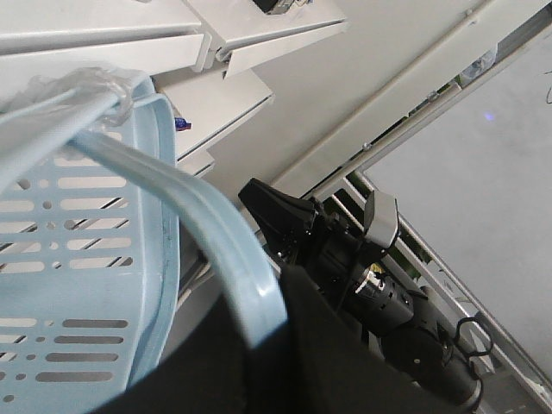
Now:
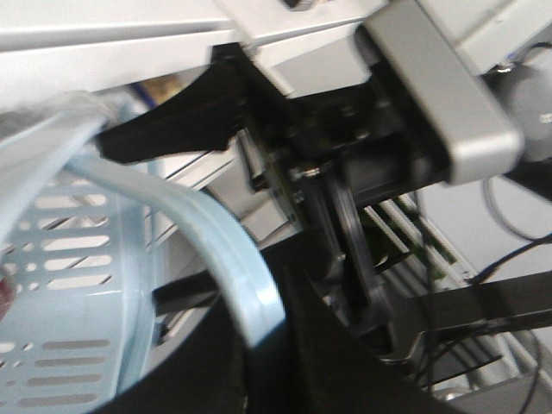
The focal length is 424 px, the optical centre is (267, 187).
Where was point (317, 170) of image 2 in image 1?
moved
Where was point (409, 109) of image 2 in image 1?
moved
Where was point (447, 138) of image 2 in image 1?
moved
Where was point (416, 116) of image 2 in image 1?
moved
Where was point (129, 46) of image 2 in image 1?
[100, 49]
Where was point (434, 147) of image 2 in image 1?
moved
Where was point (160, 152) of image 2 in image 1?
moved
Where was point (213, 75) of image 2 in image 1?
moved
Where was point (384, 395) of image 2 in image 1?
on the gripper
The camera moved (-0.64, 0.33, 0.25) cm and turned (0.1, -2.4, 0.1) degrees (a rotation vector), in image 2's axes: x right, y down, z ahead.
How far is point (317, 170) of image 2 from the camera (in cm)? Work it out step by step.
Same point in image 1: it moved, so can't triangulate
Depth by eye ≈ 21.8 cm
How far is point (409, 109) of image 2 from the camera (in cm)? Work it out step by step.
Same point in image 1: it moved, so can't triangulate
Depth by eye ≈ 18.6 cm
